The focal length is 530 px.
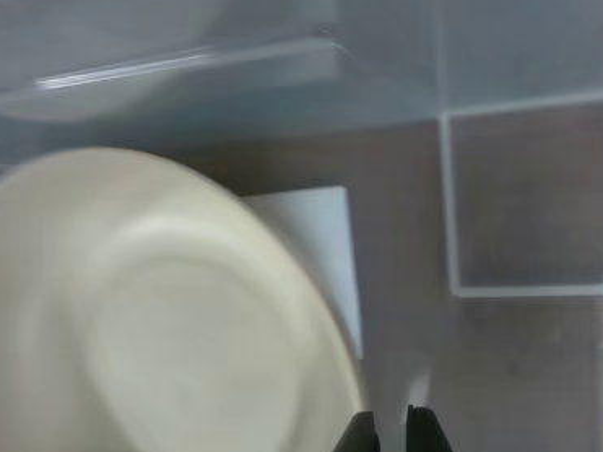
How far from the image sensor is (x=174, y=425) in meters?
0.26

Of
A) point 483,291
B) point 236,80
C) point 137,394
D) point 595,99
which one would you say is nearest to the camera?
point 595,99

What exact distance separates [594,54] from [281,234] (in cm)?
14.1

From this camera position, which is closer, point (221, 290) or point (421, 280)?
point (421, 280)

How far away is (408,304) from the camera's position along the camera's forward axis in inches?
8.35

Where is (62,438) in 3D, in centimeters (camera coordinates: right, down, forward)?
(-11.3, 10.2, 26.8)

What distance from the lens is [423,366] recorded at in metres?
0.21

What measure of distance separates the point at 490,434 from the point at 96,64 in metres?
0.24

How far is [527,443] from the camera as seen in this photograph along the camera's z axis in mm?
195

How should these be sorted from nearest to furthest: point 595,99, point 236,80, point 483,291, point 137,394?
point 595,99
point 483,291
point 236,80
point 137,394

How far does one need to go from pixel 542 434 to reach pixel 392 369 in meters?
0.07

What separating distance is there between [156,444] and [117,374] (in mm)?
38

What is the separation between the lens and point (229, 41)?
239 millimetres

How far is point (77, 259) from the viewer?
259 millimetres

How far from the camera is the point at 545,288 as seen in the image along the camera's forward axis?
18.9cm

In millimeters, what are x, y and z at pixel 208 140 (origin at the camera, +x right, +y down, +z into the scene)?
(-40, -38, 246)

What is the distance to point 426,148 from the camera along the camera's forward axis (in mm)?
205

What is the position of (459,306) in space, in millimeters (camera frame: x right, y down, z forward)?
(63, 32, 204)

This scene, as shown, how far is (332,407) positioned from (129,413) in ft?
0.36

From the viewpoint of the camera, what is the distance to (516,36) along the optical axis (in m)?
0.19

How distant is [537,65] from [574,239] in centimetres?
6.6

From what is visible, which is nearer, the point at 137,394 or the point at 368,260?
the point at 368,260

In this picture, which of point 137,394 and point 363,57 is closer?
point 363,57
